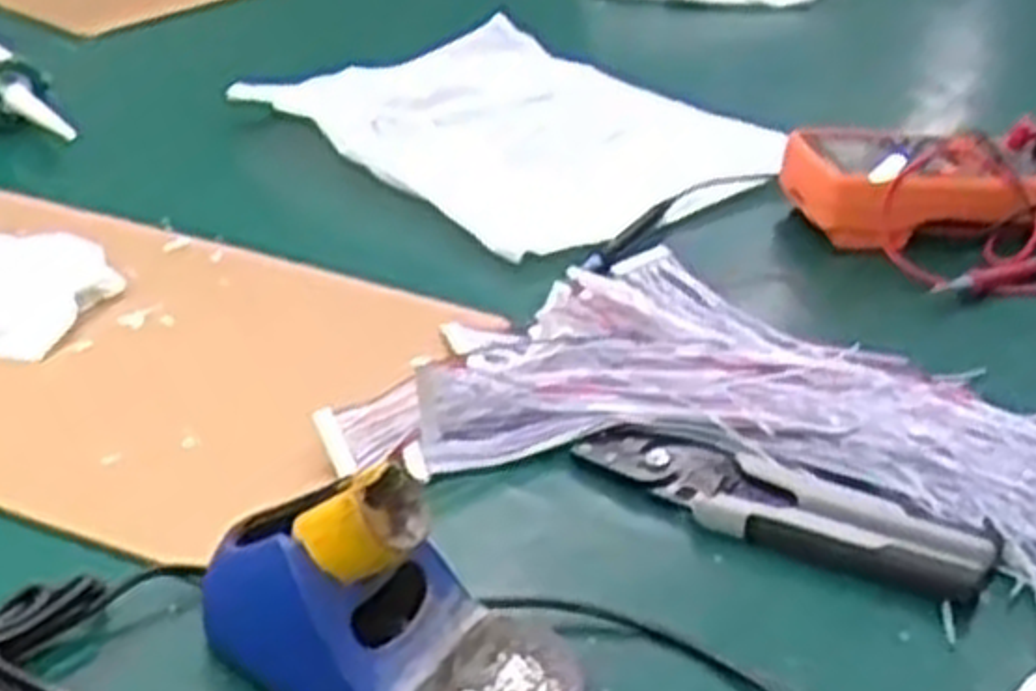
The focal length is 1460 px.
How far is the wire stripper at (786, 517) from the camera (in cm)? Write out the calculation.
Endpoints: (575, 445), (992, 574)
True size ≈ 20.0 cm
Size in pixels = √((992 − 575)² + (574 − 445)²) = 436 px
Depth = focal length × true size / size in pixels = 1460 × 20.0 / 436 = 67.0 cm
